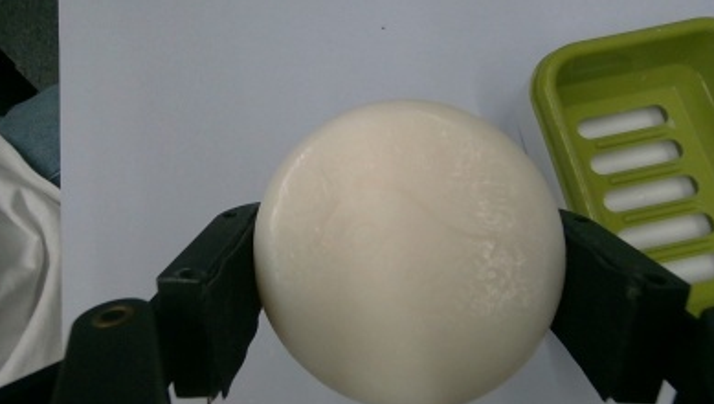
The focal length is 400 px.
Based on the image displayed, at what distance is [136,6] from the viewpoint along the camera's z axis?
21.9cm

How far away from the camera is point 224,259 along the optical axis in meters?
0.071

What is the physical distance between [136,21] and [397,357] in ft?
0.757

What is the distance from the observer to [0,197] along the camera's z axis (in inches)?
11.02

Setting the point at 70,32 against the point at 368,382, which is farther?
the point at 70,32

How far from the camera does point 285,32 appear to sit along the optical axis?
0.691ft

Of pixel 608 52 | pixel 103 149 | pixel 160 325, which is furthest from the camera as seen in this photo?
pixel 103 149

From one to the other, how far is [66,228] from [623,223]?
0.252 meters

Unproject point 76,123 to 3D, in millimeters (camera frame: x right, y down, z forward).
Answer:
(-142, -40, 201)

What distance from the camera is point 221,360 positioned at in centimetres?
6.8

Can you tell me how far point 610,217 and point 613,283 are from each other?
107 mm

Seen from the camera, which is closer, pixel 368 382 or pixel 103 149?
pixel 368 382

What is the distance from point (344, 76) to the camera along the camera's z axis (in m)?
0.202

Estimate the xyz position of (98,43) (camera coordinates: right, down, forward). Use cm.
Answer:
(-13.9, -8.5, 21.3)

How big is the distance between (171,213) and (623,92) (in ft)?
0.718

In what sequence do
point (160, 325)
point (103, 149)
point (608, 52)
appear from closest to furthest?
point (160, 325) → point (608, 52) → point (103, 149)

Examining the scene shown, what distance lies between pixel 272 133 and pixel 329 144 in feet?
0.419

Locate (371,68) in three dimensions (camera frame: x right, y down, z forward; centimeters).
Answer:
(0.8, -6.8, 20.3)

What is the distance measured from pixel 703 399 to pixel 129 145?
0.729 feet

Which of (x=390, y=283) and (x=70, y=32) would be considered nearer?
(x=390, y=283)

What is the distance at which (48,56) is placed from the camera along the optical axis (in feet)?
3.143

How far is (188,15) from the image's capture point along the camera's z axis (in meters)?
0.216

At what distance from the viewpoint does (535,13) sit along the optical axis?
20.7cm
